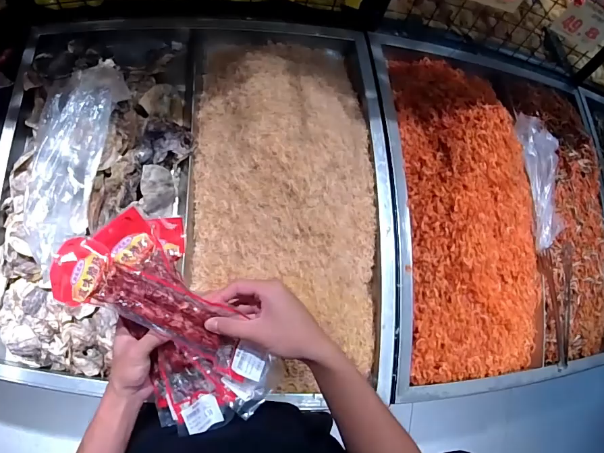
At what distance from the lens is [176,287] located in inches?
17.74

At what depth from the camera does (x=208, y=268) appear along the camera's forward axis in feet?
2.37

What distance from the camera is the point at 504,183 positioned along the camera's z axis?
2.723 feet

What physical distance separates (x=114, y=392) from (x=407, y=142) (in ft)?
2.41

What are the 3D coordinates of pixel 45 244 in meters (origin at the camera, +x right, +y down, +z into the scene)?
(-0.367, 0.027, 0.517)

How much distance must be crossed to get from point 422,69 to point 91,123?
2.505 feet

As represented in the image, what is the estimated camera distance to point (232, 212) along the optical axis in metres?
0.72

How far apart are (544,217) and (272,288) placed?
764 millimetres

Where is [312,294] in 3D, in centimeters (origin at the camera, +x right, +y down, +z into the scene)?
(2.0, 11.0, 68.1)

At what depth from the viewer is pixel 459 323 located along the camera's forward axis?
0.80 meters

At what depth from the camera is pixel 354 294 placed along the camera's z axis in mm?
779

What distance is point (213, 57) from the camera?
865mm

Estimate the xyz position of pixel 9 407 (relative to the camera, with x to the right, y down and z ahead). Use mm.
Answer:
(-1153, 795, 1297)

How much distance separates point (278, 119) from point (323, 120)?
80 millimetres

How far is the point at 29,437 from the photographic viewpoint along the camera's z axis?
129.4 cm

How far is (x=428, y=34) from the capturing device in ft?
3.26
